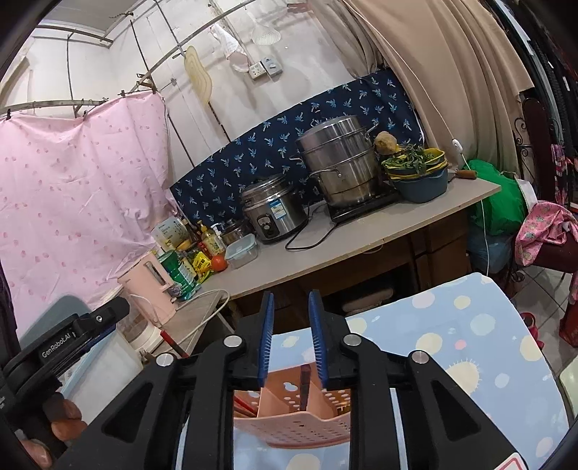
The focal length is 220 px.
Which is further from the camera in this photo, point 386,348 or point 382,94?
point 382,94

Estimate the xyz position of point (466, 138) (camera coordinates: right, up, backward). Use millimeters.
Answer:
(915, 545, -800)

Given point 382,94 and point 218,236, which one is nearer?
point 382,94

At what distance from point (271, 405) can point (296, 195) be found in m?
0.854

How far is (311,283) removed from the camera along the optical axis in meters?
0.813

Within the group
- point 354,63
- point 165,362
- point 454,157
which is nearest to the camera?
point 165,362

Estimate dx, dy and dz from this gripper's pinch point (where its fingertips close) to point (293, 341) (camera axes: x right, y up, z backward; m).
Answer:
(0.005, -0.185, -0.341)

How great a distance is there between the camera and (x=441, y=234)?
698 mm

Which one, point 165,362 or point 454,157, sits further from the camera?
point 454,157

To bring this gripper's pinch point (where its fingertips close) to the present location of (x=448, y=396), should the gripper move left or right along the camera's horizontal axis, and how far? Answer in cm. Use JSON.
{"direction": "right", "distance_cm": 4.9}

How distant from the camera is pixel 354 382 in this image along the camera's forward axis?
6.4 centimetres

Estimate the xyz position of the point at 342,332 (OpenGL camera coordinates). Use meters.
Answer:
(0.022, -0.037, -0.086)

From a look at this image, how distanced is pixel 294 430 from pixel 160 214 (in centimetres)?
126.7

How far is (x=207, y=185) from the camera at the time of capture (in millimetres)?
1208

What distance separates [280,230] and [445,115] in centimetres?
99.3

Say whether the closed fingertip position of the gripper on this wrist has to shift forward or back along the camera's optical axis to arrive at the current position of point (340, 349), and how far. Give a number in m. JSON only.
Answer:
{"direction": "back", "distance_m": 0.053}

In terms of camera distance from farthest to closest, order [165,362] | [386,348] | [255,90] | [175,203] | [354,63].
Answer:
[175,203]
[255,90]
[354,63]
[386,348]
[165,362]

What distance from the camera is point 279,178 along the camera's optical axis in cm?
94.2

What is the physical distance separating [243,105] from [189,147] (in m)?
0.429

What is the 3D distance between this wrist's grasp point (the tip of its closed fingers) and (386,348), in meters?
0.305

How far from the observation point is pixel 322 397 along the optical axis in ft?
0.824

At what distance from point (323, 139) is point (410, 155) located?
30.2 centimetres

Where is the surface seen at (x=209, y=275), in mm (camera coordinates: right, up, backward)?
(-386, -154, -1016)

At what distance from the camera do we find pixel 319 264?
661 millimetres

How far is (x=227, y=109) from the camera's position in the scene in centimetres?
110.6

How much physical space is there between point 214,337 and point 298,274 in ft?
1.331

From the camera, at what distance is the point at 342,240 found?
0.728 metres
